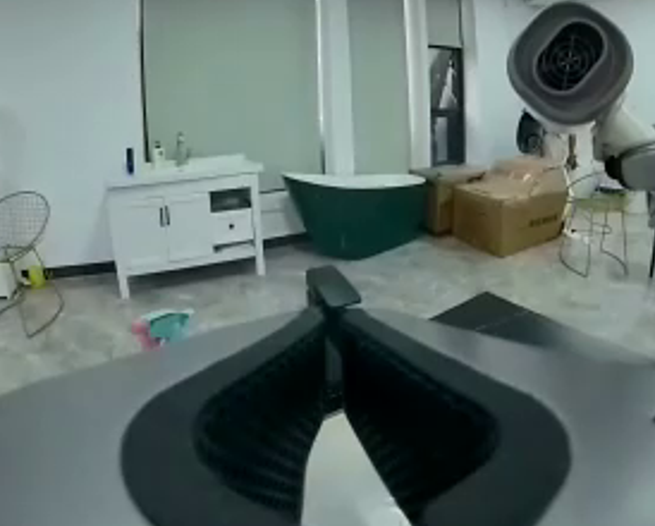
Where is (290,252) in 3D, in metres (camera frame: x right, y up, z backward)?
(-0.295, 0.080, -2.926)

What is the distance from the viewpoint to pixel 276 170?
9.679 feet

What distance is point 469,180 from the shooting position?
295.1 centimetres

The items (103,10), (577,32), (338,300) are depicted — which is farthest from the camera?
(103,10)

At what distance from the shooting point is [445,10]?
10.267ft

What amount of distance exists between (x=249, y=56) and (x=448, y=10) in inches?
92.50

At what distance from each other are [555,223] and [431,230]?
1.041 metres

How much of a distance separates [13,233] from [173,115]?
1473mm

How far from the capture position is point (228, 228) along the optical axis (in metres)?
2.375

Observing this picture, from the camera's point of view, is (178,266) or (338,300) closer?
(338,300)

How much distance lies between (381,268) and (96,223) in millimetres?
2087

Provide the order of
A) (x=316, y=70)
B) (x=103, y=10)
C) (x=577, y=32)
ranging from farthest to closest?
1. (x=316, y=70)
2. (x=103, y=10)
3. (x=577, y=32)

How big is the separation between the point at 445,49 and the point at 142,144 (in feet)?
10.698

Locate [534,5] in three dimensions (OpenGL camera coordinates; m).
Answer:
(2.733, 3.068, -3.401)

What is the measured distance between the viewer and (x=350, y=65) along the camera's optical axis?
285.4 cm

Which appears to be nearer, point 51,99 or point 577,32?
point 577,32

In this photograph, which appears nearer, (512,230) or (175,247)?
(175,247)

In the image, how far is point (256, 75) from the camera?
8.531 ft

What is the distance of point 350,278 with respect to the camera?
2525mm

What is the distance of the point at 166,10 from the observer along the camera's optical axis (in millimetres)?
2122

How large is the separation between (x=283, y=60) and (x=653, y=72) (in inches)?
160.27

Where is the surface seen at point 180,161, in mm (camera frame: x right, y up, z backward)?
(-1066, 685, -2411)

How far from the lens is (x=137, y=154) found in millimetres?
2359
